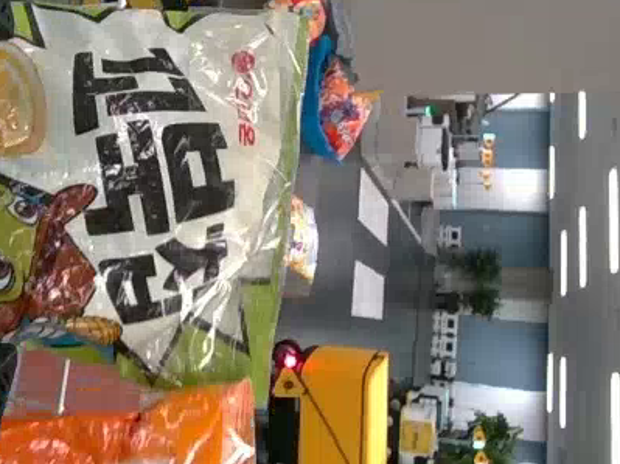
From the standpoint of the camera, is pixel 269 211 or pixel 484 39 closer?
pixel 269 211

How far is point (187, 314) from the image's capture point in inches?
9.03

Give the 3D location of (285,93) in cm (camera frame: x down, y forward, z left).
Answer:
(-5.7, 25.0, 1.0)

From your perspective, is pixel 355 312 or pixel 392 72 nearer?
pixel 392 72

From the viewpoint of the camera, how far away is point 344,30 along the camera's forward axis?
1.546m

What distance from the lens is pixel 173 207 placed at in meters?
0.221

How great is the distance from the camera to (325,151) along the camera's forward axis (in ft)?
5.114

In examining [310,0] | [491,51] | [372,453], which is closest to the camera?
[310,0]

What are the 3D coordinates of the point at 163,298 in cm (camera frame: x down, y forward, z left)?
(2.4, 22.3, 5.4)

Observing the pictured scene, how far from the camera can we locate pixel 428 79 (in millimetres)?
2074

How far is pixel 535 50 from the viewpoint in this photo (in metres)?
1.818

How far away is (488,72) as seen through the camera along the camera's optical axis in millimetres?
1992

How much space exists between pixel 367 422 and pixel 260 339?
2.977 metres

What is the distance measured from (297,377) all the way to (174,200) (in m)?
3.043

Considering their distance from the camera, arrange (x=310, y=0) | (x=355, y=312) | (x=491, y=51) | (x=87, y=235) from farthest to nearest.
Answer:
(x=355, y=312)
(x=491, y=51)
(x=310, y=0)
(x=87, y=235)

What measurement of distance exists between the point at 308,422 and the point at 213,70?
3.109m

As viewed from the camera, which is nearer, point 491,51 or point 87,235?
point 87,235

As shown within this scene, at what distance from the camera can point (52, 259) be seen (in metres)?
0.205

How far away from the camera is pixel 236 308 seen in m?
0.241

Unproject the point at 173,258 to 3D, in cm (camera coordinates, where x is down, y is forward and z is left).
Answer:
(1.0, 22.2, 5.0)

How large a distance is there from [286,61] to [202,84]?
0.040 m

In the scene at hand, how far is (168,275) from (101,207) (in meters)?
0.035

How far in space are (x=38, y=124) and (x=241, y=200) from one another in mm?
79
